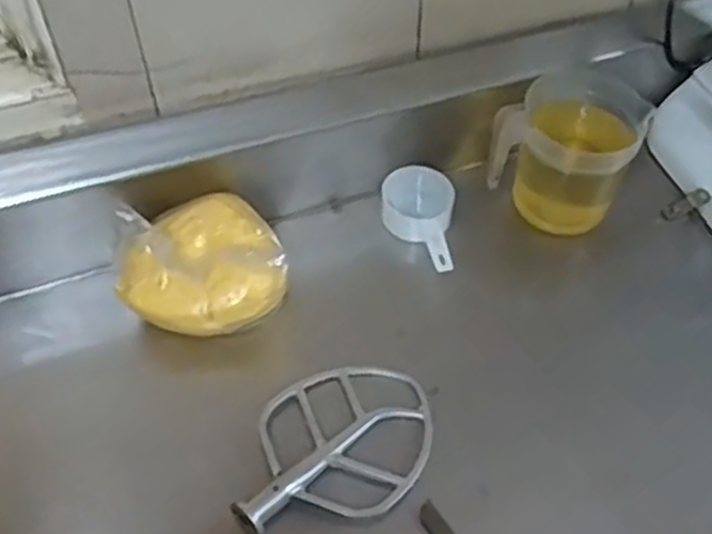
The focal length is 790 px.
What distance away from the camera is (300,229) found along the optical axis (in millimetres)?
939

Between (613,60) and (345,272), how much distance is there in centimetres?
45.1

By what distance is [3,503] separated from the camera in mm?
783

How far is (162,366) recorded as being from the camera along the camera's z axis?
0.865m

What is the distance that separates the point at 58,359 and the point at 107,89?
0.276 m

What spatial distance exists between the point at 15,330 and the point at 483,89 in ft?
1.865

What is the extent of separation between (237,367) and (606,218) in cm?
48.4

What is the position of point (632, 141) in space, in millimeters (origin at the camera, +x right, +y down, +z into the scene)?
(325, -147, 905)

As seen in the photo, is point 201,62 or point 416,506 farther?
point 201,62

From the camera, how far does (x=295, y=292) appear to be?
0.930m

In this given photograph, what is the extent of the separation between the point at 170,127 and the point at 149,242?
0.146 meters

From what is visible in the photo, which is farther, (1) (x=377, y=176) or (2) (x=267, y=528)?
(1) (x=377, y=176)

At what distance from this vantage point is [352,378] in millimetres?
820

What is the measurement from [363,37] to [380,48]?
0.023m

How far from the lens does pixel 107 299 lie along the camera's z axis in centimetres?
87.6

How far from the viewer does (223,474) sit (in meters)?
0.851

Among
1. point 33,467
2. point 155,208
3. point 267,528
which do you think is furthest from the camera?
point 155,208

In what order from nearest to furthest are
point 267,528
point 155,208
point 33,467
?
1. point 267,528
2. point 33,467
3. point 155,208

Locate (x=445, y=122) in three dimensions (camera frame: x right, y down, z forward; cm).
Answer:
(11.2, -17.7, 97.3)

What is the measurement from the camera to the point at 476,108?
3.119 feet

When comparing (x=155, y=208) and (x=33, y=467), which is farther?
(x=155, y=208)

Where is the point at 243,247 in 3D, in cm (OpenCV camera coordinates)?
(-10.9, -1.9, 80.7)

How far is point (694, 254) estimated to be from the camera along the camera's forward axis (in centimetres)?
94.6
